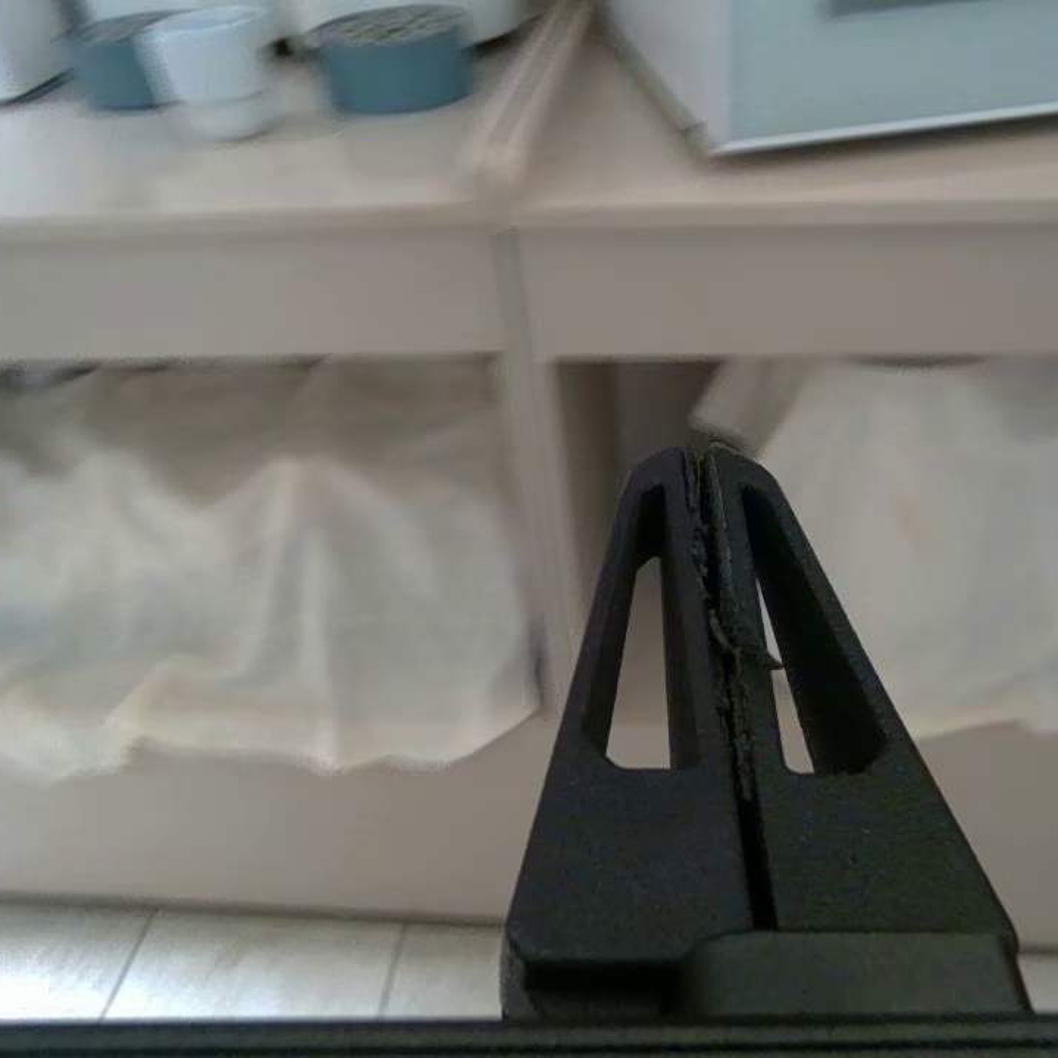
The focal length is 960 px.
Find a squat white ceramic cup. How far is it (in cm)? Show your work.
Pixel: (206, 46)
Edges: (152, 78), (272, 69)
Size in pixels = sqrt((272 - 152)**2 + (78 - 69)**2) = 120 px
Real size ~ 8.1 cm
Depth = focal length * real size / size in pixels = 960 * 8.1 / 120 = 64.8 cm
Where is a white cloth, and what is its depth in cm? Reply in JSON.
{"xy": [193, 553], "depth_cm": 87.0}
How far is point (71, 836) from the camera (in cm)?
105.6
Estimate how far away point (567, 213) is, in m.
0.547
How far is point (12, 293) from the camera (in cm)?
61.5
